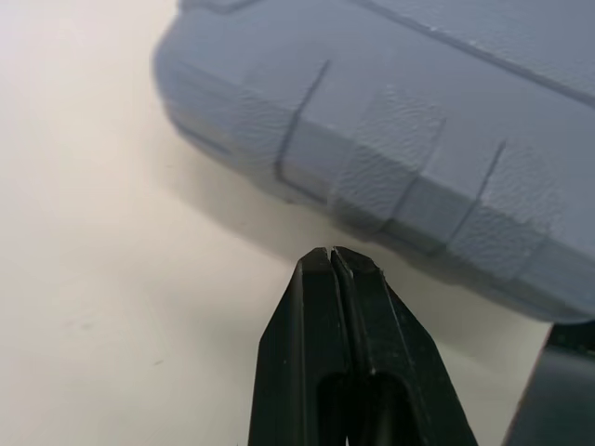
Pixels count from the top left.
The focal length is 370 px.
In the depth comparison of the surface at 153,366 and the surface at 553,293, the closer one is the surface at 553,293.
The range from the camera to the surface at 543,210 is 7 centimetres.
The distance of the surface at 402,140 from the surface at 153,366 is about 8 centimetres.
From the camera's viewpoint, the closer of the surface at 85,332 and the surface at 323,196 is the surface at 323,196.
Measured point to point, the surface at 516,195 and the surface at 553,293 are 2 centimetres apart.
